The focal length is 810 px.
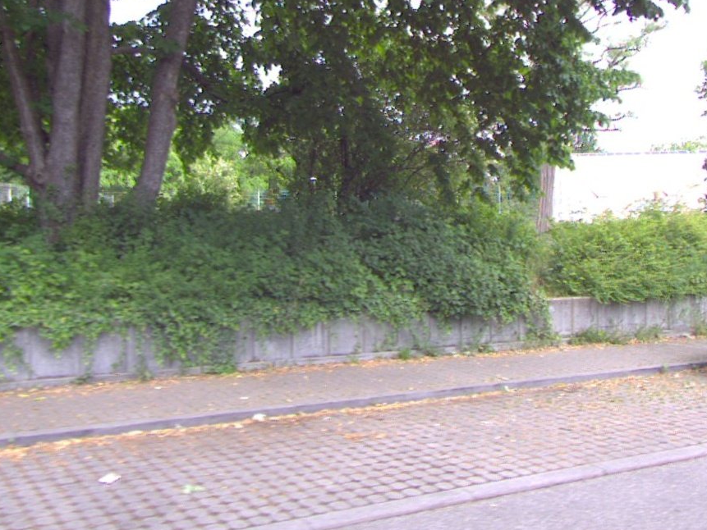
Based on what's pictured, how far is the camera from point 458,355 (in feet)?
27.0

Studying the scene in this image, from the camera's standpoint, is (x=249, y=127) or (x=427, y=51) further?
(x=249, y=127)

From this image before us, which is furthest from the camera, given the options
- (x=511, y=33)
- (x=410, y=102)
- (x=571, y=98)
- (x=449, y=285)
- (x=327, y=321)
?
(x=410, y=102)

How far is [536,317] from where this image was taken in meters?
9.41

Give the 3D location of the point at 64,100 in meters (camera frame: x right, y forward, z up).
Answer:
(-3.32, 9.03, 1.81)

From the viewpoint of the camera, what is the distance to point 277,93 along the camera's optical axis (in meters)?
12.8

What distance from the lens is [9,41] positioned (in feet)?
29.9

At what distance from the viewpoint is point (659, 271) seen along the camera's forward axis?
10.5 meters

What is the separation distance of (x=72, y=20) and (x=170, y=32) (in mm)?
1248

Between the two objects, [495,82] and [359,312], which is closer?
[359,312]

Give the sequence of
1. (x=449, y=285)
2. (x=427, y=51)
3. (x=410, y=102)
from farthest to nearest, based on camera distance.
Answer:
(x=410, y=102), (x=427, y=51), (x=449, y=285)

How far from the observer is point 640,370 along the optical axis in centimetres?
800

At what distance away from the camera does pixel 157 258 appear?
825cm

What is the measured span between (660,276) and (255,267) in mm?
5520

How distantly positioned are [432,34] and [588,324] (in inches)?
172

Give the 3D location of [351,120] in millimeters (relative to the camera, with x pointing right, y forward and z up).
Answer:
(-31, 11305, 1960)

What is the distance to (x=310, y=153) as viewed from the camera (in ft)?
43.5

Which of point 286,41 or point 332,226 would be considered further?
point 286,41

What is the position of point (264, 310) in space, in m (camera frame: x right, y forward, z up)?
(-0.85, 7.65, -0.41)

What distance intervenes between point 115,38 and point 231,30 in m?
1.72

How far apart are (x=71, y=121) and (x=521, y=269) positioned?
5.43 m

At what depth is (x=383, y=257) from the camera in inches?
358

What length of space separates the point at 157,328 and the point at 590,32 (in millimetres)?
6053
